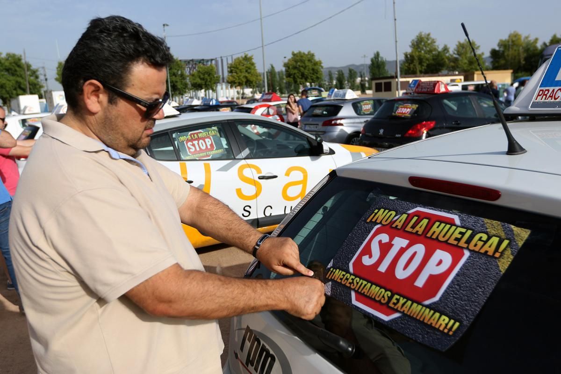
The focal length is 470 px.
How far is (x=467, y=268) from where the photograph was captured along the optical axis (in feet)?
4.42

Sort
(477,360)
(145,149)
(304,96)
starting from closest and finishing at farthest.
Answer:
(477,360) → (145,149) → (304,96)

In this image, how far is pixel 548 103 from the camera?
2.47 m

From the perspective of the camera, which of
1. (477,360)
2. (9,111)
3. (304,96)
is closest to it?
(477,360)

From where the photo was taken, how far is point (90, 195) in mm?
1260

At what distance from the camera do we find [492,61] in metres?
54.4

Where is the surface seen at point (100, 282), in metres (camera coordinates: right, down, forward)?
(-0.48, 0.25, 1.25)

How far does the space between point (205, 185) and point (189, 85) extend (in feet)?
189

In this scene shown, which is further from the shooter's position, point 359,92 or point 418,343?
point 359,92

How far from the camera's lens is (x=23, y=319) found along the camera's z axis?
423 cm

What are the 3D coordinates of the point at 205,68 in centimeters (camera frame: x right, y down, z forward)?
(-925, -1464, 5866)

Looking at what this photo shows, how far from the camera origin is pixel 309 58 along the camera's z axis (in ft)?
178

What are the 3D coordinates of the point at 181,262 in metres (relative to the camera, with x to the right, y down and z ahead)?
(-0.32, 0.24, 1.51)

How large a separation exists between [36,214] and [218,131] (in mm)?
3918

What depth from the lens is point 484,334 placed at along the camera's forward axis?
1.27 meters

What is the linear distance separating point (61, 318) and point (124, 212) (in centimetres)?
37

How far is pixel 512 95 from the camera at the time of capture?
639 inches

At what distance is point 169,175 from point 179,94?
5946cm

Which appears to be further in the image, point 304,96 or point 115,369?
point 304,96

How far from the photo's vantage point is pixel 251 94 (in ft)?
261

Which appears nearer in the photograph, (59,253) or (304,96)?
(59,253)

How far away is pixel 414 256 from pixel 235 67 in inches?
2148

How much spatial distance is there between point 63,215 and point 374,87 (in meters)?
39.8
